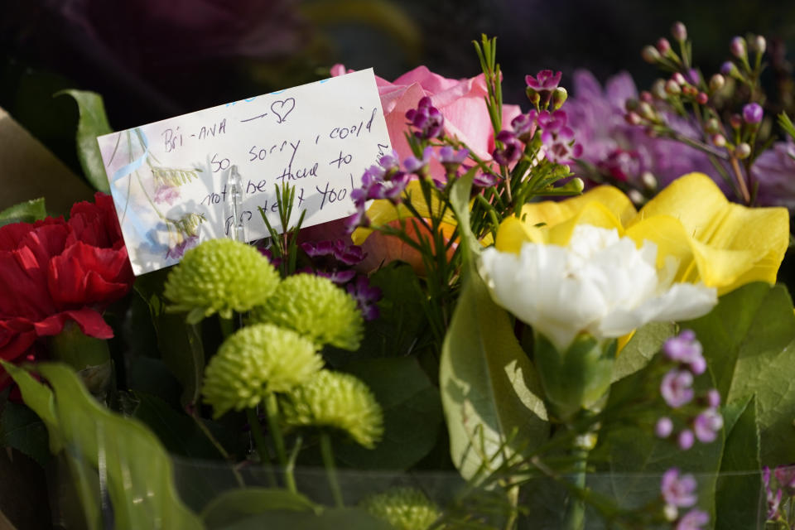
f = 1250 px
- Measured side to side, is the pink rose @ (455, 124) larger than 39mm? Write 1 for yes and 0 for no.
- 1
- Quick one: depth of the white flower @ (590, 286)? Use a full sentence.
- In camera coordinates, the white flower @ (590, 286) has a depth of 330mm.
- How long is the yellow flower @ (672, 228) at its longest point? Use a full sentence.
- The longest side of the yellow flower @ (672, 228) is approximately 88mm.
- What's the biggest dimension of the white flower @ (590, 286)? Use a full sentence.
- In real life, the white flower @ (590, 286) is about 63mm long.
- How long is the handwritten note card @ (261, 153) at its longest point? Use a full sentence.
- The estimated length of the handwritten note card @ (261, 153) is 93mm.
